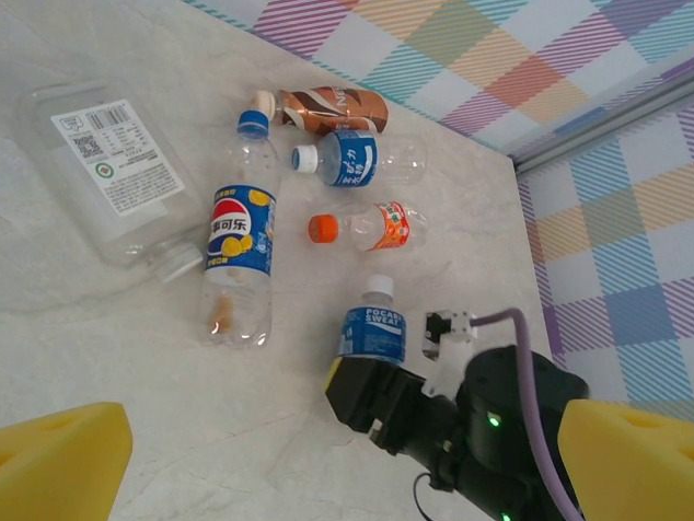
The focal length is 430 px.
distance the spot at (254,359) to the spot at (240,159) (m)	0.186
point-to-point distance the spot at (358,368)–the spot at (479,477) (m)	0.128
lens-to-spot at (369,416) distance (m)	0.360
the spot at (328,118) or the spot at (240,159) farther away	spot at (328,118)
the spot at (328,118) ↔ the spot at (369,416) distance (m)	0.322
